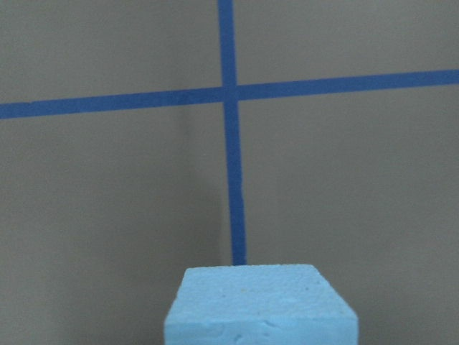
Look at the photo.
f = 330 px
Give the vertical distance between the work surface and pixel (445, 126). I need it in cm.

0.0 centimetres.

